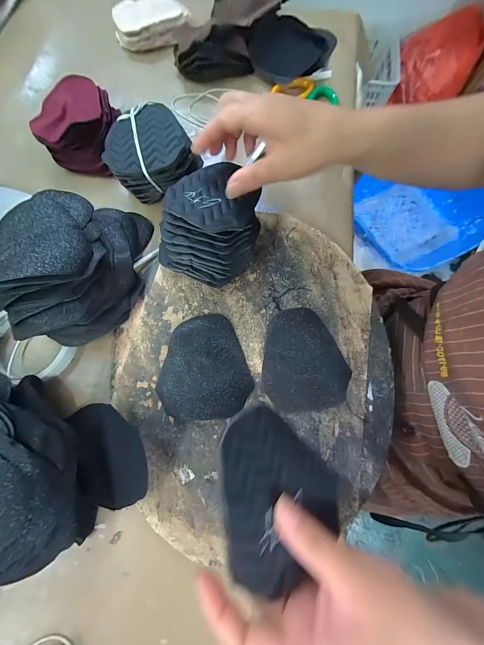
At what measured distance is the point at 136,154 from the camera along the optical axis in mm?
270

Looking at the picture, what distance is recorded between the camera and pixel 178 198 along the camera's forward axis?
238 mm

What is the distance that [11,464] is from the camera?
0.179 meters

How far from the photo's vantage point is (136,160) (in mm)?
269

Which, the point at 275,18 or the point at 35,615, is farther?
the point at 275,18

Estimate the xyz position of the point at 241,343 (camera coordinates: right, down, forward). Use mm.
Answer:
(-1, 22, 265)

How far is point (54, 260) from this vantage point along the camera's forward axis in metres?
0.212

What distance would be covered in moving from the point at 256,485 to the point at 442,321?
0.231m

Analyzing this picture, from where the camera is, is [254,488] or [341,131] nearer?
[254,488]

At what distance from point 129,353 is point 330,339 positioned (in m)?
0.214

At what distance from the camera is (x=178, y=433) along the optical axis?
239 millimetres

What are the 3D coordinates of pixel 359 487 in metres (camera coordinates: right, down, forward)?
(0.109, 0.152, 0.227)

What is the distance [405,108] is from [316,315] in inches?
7.96

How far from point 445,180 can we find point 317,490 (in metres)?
0.345

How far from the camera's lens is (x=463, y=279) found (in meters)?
0.241

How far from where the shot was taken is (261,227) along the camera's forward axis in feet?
0.992

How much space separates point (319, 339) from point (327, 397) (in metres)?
0.059

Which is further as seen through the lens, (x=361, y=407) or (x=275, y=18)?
(x=275, y=18)

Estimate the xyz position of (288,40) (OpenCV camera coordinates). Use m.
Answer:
(0.071, -0.430, 0.377)

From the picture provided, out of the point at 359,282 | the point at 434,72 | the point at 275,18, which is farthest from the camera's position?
the point at 434,72

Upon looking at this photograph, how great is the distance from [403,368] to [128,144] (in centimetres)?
40.5

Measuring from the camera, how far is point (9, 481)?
0.177 metres

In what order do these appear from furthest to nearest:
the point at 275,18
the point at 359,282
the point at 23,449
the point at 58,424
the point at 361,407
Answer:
the point at 275,18
the point at 359,282
the point at 361,407
the point at 58,424
the point at 23,449
